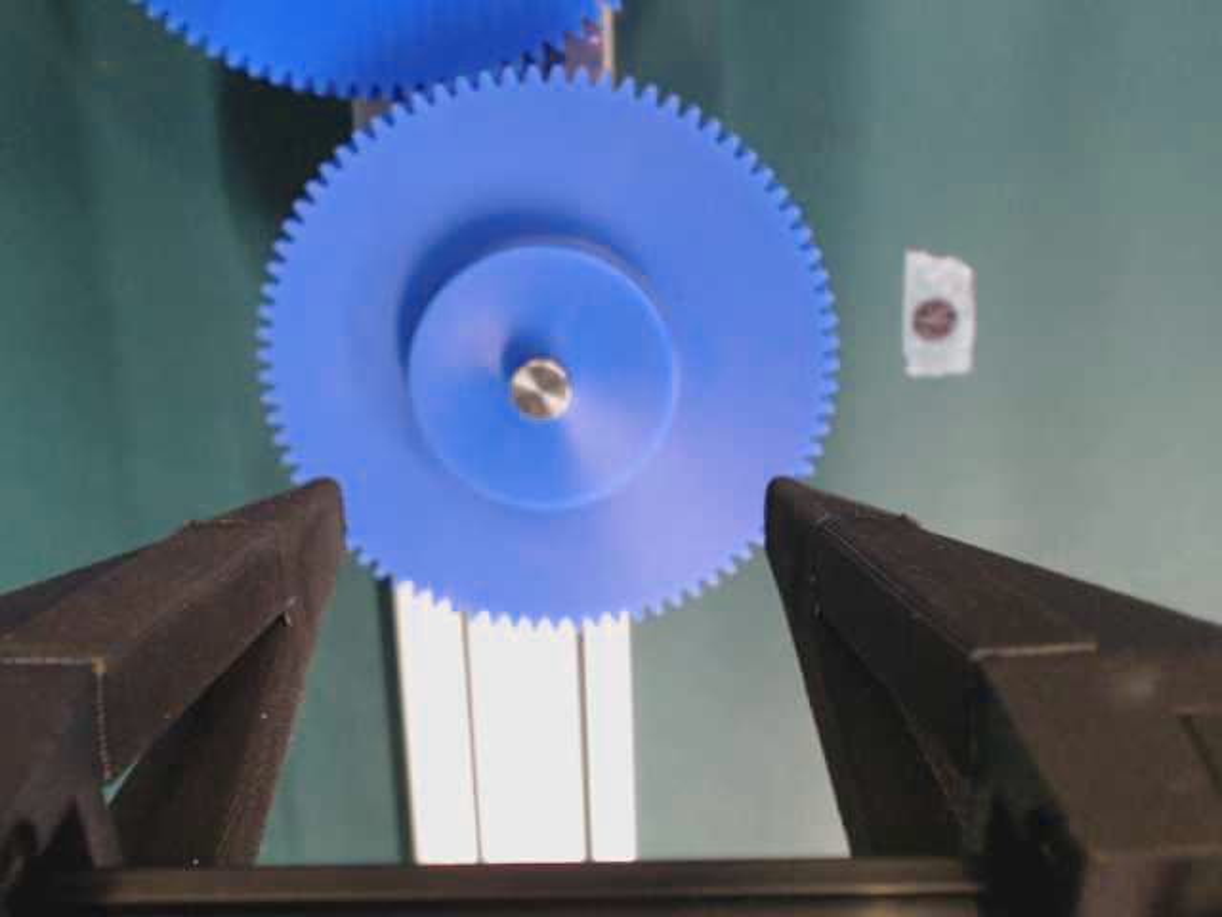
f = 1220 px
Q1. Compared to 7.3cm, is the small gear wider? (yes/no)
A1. yes

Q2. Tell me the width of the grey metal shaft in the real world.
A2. ~1.2cm

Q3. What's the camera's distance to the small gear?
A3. ~26.3cm

